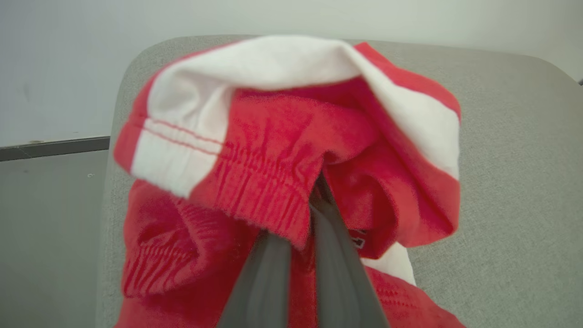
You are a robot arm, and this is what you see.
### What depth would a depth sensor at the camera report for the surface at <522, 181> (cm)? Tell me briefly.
Somewhere near 24.8cm.

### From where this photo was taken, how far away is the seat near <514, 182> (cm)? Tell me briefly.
Estimated at 24.5cm.

